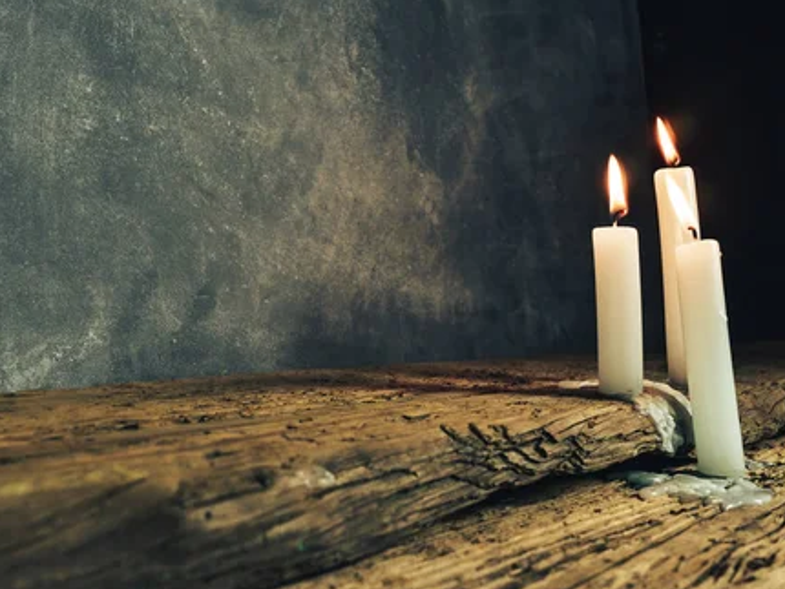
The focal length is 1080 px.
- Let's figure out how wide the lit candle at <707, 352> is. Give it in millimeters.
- 19mm
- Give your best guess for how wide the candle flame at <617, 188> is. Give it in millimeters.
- 8mm
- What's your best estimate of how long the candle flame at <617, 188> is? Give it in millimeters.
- 36mm
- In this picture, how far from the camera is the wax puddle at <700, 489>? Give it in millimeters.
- 481mm
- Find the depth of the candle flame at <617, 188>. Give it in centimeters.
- 55.4cm
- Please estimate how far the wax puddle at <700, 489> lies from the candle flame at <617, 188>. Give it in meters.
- 0.160m
